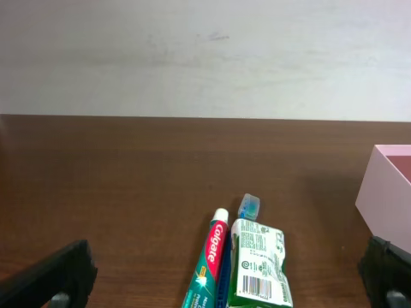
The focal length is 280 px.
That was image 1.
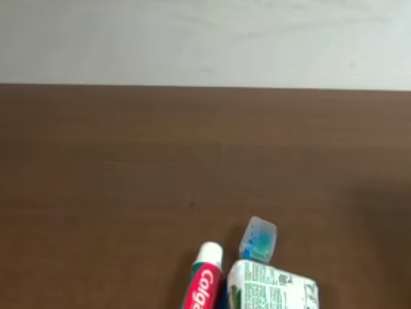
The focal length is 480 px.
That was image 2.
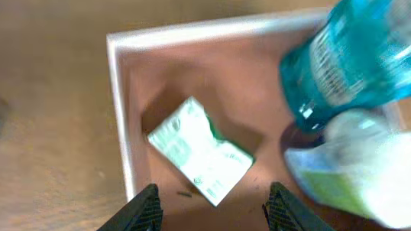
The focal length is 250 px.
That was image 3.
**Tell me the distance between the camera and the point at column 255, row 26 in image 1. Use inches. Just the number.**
20.5

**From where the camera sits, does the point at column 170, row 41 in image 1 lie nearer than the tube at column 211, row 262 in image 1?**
No.

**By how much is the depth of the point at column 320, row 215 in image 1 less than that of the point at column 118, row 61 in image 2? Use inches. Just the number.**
10.7

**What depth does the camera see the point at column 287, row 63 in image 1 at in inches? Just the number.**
21.6

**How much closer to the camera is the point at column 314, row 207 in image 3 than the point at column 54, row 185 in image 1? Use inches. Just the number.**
6.9

